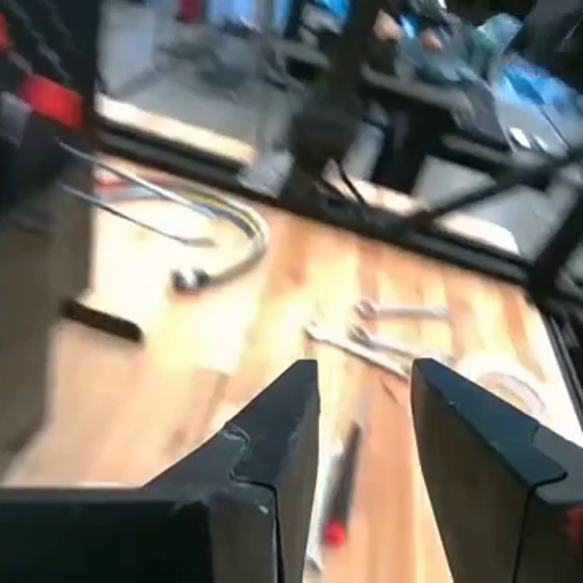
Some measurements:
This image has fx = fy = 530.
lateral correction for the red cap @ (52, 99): left
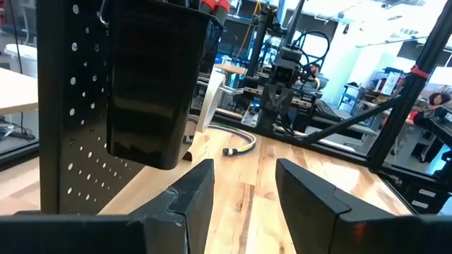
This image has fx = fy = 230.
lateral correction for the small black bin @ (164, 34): left
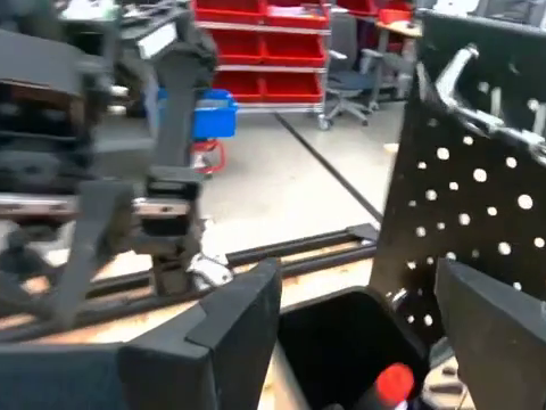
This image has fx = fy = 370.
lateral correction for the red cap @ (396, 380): right
